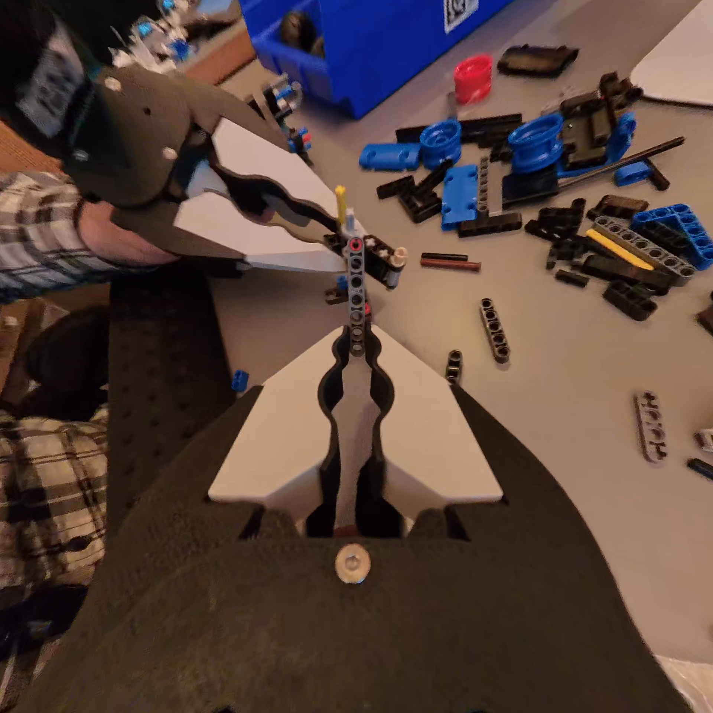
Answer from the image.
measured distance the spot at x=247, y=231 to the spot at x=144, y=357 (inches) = 5.7
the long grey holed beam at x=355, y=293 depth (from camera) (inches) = 5.4
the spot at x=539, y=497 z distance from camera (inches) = 2.5
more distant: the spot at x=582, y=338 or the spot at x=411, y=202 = spot at x=411, y=202
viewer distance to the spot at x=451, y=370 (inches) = 6.5
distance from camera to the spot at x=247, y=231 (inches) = 6.5
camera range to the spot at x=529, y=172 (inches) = 8.0
